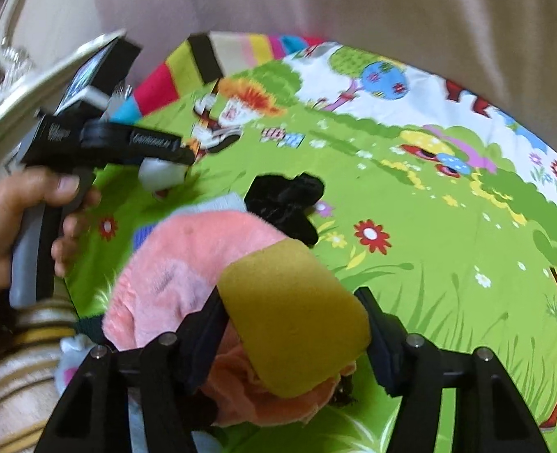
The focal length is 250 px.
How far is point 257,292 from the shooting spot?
10.4 centimetres

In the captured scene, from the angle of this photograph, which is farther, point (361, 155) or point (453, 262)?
point (361, 155)

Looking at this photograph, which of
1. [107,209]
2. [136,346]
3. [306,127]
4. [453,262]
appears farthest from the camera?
[306,127]

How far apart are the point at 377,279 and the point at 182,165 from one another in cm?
22.1

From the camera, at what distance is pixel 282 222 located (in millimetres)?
198

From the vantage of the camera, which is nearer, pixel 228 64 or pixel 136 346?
pixel 136 346

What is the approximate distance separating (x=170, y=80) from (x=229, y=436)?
424 millimetres

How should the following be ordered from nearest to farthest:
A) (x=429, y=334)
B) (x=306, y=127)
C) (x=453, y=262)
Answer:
(x=429, y=334)
(x=453, y=262)
(x=306, y=127)

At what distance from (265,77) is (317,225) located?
329mm

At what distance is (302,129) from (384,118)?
0.483ft

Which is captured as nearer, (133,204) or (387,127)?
(133,204)

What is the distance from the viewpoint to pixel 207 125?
0.356 metres

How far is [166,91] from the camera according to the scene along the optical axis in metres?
0.311

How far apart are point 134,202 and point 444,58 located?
1.756 feet

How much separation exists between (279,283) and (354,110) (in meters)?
0.379

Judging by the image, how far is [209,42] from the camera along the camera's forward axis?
1.062 ft

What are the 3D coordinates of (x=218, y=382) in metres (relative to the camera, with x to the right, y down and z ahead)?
(-0.032, 0.081, 0.111)

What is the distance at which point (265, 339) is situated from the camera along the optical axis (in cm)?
9.2

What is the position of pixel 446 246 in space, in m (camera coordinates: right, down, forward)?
(0.166, 0.020, 0.212)

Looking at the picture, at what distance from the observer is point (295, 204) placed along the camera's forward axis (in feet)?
0.653

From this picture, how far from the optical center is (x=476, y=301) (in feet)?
0.566

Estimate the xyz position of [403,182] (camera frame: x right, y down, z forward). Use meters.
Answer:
(0.146, -0.052, 0.270)

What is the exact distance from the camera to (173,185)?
0.264 meters
